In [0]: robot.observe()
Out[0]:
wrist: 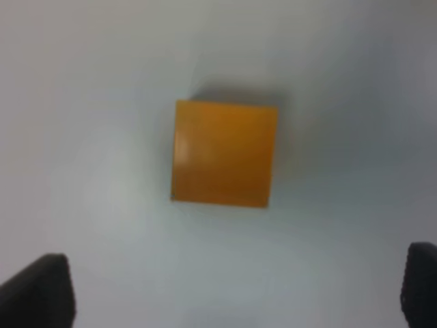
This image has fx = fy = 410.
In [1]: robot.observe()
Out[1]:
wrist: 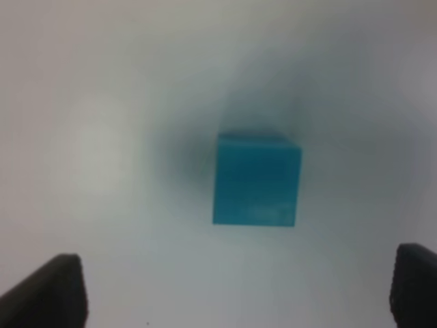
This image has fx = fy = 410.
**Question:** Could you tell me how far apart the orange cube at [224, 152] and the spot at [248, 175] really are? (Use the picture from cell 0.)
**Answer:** Roughly 1.3 cm in a straight line.

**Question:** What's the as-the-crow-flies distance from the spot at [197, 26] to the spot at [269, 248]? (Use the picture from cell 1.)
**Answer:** Around 11.1 cm, point to point.

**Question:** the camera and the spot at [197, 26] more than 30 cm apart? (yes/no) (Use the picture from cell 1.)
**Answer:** No.

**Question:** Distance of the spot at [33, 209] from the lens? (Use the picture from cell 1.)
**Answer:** Approximately 19.9 cm.

